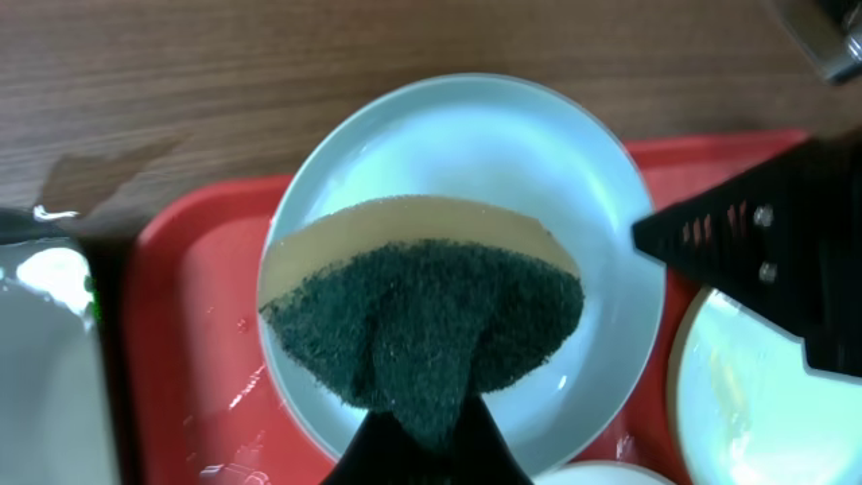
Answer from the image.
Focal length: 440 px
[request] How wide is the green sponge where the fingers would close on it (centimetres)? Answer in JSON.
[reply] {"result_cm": 3.6}
